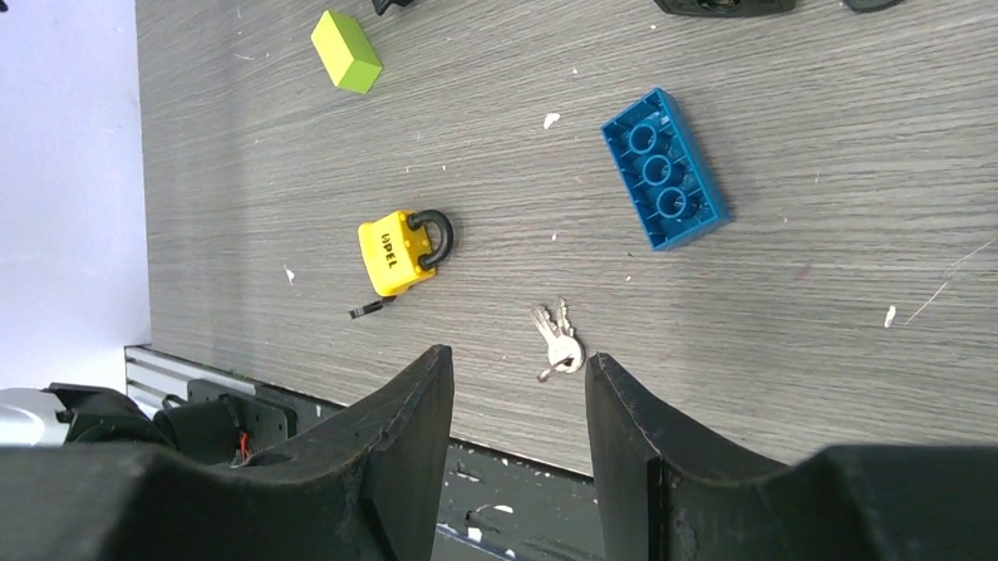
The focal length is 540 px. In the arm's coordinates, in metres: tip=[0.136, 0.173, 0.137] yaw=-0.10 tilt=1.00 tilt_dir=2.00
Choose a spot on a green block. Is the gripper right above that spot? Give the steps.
Green block: at (343, 47)
Spot straight below the gripper: (695, 325)
Error right in the picture ≈ -0.229 m
Error up in the picture ≈ 0.172 m
Picture right, in the arm's axes = (cos(yaw), sin(yaw)) = (cos(-0.10), sin(-0.10)) = (0.995, -0.100)
Picture up, in the arm's axes = (-sin(yaw), cos(yaw)) = (0.100, 0.995)
Move = error right * picture right + error up * picture up = -0.229 * (0.995, -0.100) + 0.172 * (0.100, 0.995) = (-0.211, 0.194) m
New position = tip + move = (0.136, 0.173) + (-0.211, 0.194) = (-0.075, 0.367) m
Length of the move = sqrt((-0.211)^2 + 0.194^2) = 0.287 m
Lined up (within 0.02 m)? 0.287 >= 0.02, so no
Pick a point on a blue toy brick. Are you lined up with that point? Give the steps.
Blue toy brick: at (660, 163)
Spot straight below the gripper: (695, 325)
Error right in the picture ≈ -0.011 m
Error up in the picture ≈ 0.073 m
Picture right, in the arm's axes = (cos(yaw), sin(yaw)) = (cos(-0.10), sin(-0.10)) = (0.995, -0.100)
Picture up, in the arm's axes = (-sin(yaw), cos(yaw)) = (0.100, 0.995)
Move = error right * picture right + error up * picture up = -0.011 * (0.995, -0.100) + 0.073 * (0.100, 0.995) = (-0.004, 0.074) m
New position = tip + move = (0.136, 0.173) + (-0.004, 0.074) = (0.132, 0.247) m
Length of the move = sqrt((-0.004)^2 + 0.074^2) = 0.074 m
Lined up (within 0.02 m)? 0.074 >= 0.02, so no
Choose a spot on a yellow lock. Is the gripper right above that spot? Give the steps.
Yellow lock: at (402, 257)
Spot straight below the gripper: (695, 325)
Error right in the picture ≈ -0.174 m
Error up in the picture ≈ 0.032 m
Picture right, in the arm's axes = (cos(yaw), sin(yaw)) = (cos(-0.10), sin(-0.10)) = (0.995, -0.100)
Picture up, in the arm's axes = (-sin(yaw), cos(yaw)) = (0.100, 0.995)
Move = error right * picture right + error up * picture up = -0.174 * (0.995, -0.100) + 0.032 * (0.100, 0.995) = (-0.170, 0.049) m
New position = tip + move = (0.136, 0.173) + (-0.170, 0.049) = (-0.034, 0.222) m
Length of the move = sqrt((-0.170)^2 + 0.049^2) = 0.177 m
Lined up (within 0.02 m)? 0.177 >= 0.02, so no
